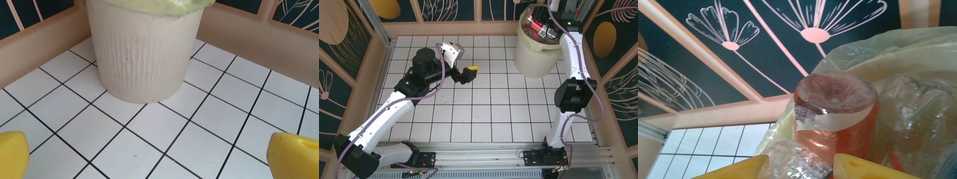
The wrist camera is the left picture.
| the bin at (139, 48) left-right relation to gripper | left |
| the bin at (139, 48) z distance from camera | 448 mm |
